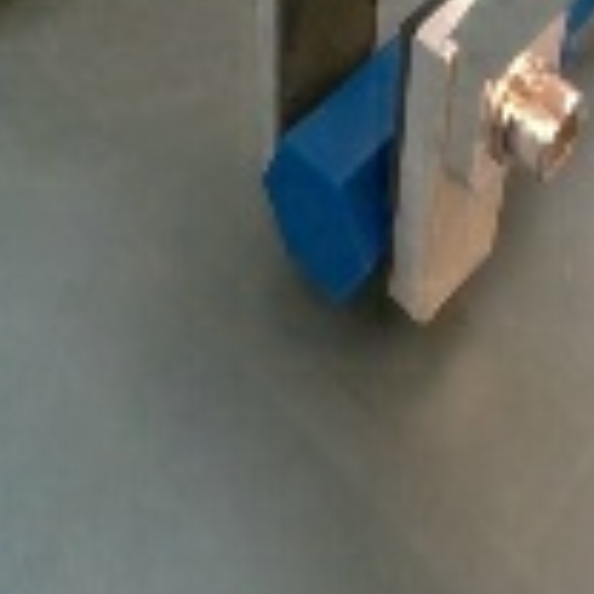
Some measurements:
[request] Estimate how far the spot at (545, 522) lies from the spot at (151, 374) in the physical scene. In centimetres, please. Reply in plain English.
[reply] The straight-line distance between the spot at (151, 374) and the spot at (545, 522) is 6.6 cm.
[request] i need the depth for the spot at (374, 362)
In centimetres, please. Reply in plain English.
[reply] The camera depth at the spot at (374, 362) is 14.9 cm.
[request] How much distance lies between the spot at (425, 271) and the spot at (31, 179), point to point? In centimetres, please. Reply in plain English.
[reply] The spot at (425, 271) and the spot at (31, 179) are 7.8 cm apart.
